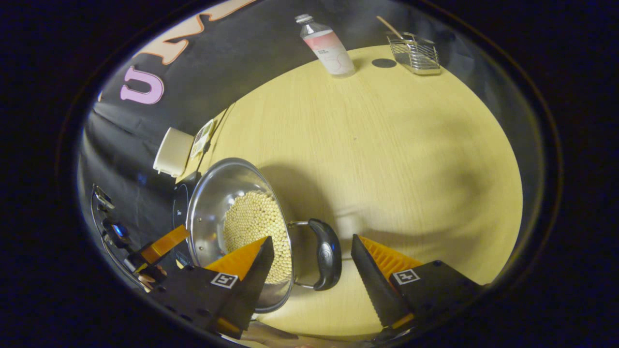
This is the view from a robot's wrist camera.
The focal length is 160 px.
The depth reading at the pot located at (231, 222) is 261 millimeters.
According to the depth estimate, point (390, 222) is 151 millimeters from the camera.
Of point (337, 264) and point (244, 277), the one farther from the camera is point (337, 264).
